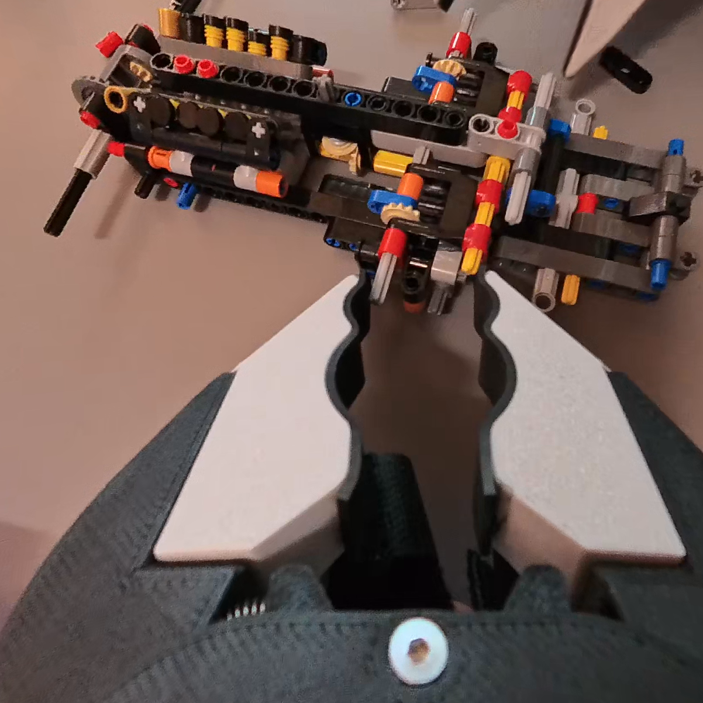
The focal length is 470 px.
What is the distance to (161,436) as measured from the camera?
86 millimetres

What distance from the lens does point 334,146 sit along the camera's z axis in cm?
15.7

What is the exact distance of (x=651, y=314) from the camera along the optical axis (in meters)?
0.145

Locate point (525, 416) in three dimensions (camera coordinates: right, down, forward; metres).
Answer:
(0.031, 0.011, 0.080)

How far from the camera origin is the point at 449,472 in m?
0.146

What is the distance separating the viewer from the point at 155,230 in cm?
18.2

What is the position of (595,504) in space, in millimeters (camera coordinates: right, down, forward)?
(36, 22, 65)

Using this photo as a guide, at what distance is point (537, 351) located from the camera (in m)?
0.094

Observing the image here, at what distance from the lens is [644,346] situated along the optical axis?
0.144 m

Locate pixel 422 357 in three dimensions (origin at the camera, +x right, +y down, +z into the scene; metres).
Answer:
(0.025, 0.001, 0.155)

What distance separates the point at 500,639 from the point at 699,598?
0.027 m

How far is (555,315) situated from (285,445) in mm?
110

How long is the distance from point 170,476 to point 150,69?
14.6 cm

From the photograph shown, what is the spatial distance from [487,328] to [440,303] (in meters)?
0.047

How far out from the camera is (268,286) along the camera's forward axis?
17.1 cm

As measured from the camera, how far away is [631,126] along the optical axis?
0.161 m
